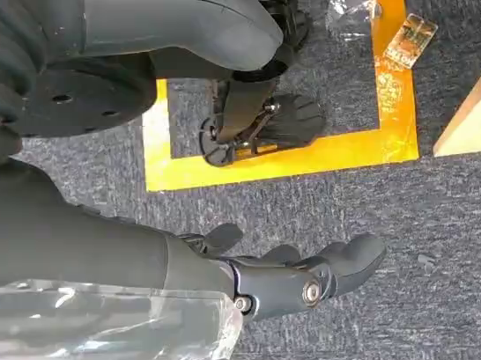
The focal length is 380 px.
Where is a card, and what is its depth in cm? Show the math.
Location: (410, 37)
Opposite edges: (396, 62), (424, 20)
Apparent size = √((424 - 396)² + (62 - 20)²) = 50 px
Real size ≈ 8.6 cm
Distance = focal length · real size / apparent size = 380 · 8.6 / 50 = 65.4 cm
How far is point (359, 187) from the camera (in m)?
0.659
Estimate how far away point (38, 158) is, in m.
0.873
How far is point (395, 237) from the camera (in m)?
0.634
